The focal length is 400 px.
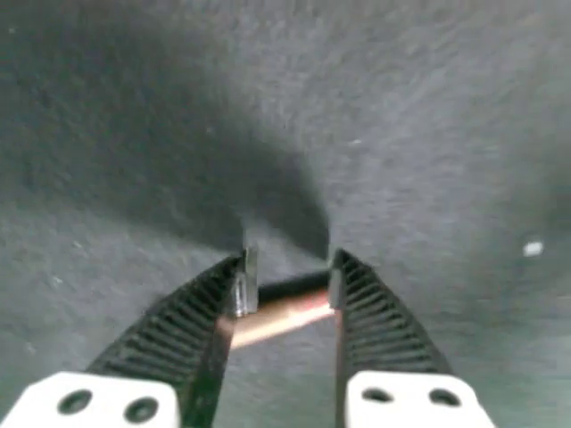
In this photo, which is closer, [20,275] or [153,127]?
[153,127]

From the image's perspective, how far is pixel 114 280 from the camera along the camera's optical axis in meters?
0.140

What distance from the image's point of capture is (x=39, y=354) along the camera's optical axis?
15.7 centimetres

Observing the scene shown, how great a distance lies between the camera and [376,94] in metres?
0.108

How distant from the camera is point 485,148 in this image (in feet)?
0.375

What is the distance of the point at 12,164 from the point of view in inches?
4.75

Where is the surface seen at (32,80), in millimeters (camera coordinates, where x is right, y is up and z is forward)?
(-68, 36, 109)

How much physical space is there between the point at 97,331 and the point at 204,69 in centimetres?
10.5

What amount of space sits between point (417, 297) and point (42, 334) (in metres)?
0.139

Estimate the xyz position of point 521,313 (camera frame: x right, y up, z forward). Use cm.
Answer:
(8.3, -3.5, 14.2)

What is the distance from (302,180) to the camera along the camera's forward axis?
121mm

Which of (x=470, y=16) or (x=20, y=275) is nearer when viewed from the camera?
(x=470, y=16)

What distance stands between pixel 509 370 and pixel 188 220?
0.132 m

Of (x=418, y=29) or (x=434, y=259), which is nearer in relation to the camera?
(x=418, y=29)

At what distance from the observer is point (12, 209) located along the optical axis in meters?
0.128

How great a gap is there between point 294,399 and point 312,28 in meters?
0.138

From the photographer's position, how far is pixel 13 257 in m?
0.136

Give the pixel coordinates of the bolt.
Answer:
(277,319)
